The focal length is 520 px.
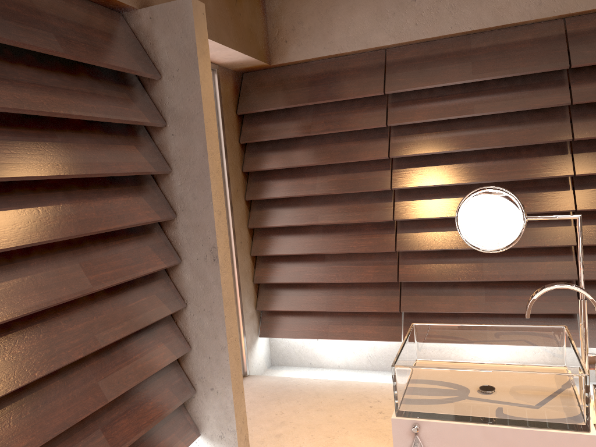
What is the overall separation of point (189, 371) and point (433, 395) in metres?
1.32

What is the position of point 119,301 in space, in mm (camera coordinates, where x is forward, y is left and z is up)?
(1879, 649, -285)

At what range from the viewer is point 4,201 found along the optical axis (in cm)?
147

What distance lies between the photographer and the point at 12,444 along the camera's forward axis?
1.40m

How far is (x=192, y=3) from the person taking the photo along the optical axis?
201cm

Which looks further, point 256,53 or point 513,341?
point 256,53

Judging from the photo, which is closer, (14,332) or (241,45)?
(14,332)

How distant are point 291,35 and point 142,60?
149 cm

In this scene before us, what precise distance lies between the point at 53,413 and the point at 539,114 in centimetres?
271

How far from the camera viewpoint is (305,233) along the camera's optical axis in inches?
134

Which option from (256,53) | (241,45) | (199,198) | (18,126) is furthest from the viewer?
(256,53)

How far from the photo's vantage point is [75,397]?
5.34 feet

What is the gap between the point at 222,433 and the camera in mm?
2197

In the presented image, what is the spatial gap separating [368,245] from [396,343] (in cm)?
70

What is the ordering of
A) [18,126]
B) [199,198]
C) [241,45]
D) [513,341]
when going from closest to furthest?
1. [513,341]
2. [18,126]
3. [199,198]
4. [241,45]

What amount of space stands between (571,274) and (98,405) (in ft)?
8.05

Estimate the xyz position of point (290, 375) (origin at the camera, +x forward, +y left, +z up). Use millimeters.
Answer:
(3504, 53, -1033)

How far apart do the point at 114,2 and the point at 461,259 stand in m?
2.27

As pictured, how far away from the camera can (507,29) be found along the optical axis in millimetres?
2924

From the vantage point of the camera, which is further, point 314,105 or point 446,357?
point 314,105

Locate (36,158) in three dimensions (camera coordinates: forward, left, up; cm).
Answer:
(153, 78, 19)

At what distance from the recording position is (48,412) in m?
1.53

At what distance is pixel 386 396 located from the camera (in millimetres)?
2894
